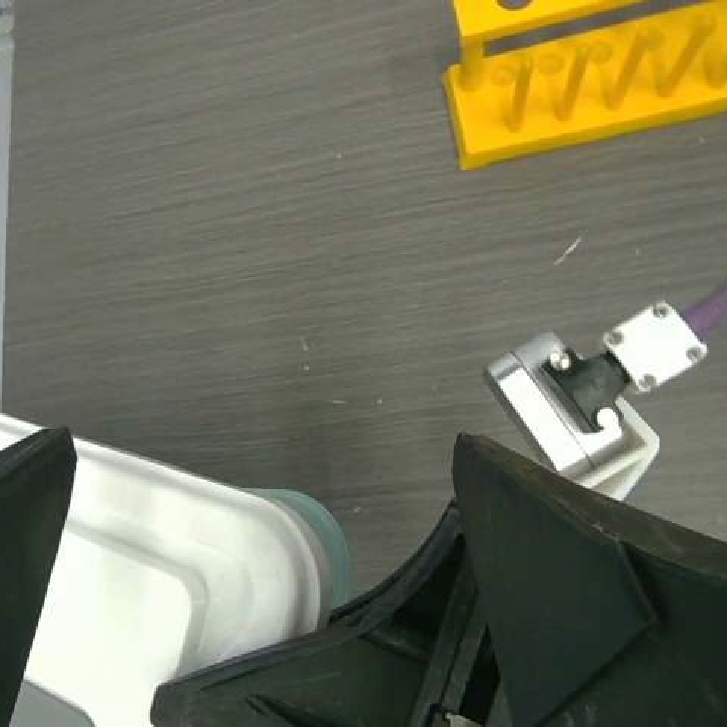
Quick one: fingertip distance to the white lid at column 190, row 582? ~88 mm
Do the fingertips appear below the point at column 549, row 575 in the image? no
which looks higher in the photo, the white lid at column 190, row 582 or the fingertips the fingertips
